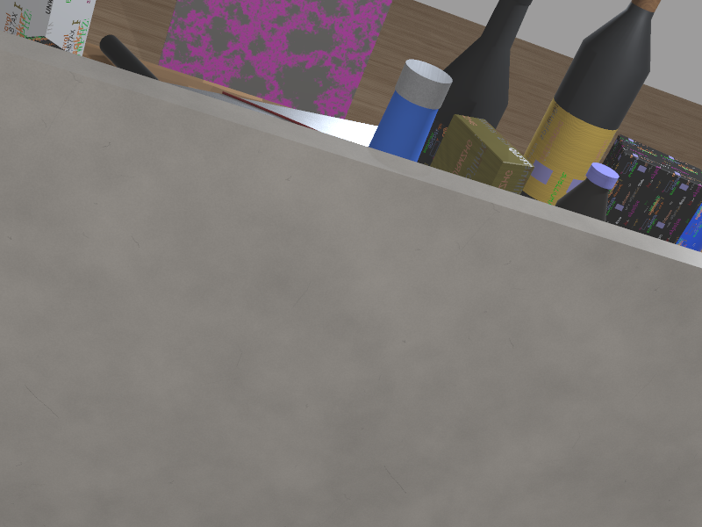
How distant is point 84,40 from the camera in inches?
39.71

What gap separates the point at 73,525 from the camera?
0.55 meters

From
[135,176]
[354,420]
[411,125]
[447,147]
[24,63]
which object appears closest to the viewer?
[24,63]

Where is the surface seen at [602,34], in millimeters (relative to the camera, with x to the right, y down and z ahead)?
(296, -269, 1127)

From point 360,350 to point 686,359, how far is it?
0.18 metres

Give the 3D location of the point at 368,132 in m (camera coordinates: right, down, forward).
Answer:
(0.023, -0.176, 1.289)

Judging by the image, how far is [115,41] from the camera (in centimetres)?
115.9

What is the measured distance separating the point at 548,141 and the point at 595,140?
56 millimetres

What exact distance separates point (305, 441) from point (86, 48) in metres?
0.80

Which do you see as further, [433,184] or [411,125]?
[411,125]

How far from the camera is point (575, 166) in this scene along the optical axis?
1.18 metres

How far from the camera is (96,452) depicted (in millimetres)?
518

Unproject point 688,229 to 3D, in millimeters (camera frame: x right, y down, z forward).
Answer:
(436, -44, 1237)

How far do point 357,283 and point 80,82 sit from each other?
0.529 ft

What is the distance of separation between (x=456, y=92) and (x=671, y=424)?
483mm

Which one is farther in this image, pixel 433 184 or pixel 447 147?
pixel 447 147

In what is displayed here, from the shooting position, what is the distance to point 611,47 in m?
1.11

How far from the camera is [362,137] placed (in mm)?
1267

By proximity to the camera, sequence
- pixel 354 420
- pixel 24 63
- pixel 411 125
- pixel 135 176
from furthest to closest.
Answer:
pixel 411 125
pixel 354 420
pixel 135 176
pixel 24 63

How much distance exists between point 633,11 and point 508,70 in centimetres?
25.5

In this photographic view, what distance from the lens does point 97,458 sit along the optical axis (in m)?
0.52

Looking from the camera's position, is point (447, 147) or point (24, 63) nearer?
point (24, 63)

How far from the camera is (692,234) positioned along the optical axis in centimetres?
123.9
